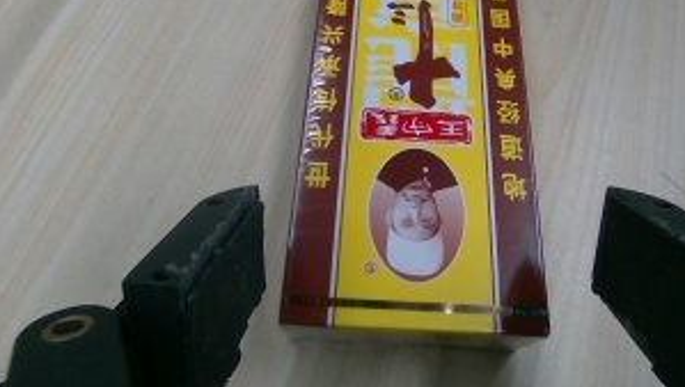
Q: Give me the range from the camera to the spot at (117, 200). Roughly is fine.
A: Around 0.15 m.
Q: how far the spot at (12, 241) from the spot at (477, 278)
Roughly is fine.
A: Around 0.12 m.
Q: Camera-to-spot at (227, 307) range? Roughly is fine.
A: Around 0.08 m.
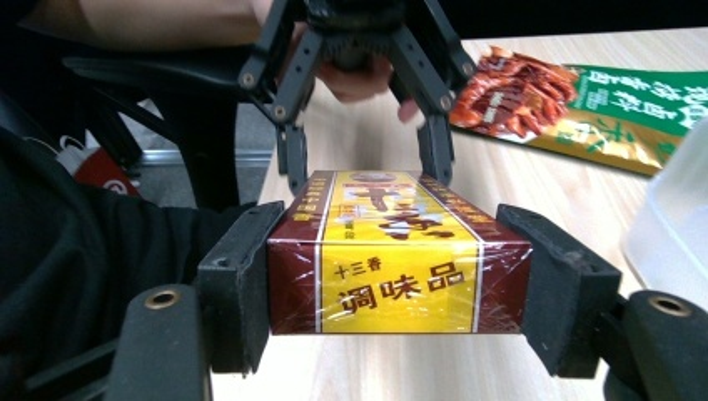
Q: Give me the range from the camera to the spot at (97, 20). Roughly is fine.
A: Around 0.32 m.
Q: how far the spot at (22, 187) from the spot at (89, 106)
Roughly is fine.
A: Around 1.10 m.
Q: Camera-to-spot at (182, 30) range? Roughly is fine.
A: Around 0.32 m.
